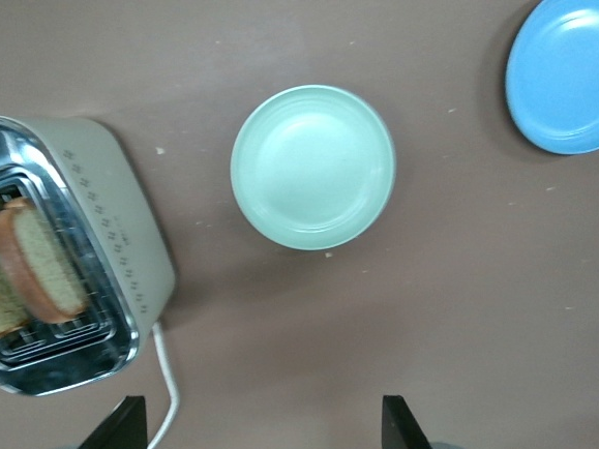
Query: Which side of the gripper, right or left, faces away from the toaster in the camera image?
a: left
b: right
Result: b
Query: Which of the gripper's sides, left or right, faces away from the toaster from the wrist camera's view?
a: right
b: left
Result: a
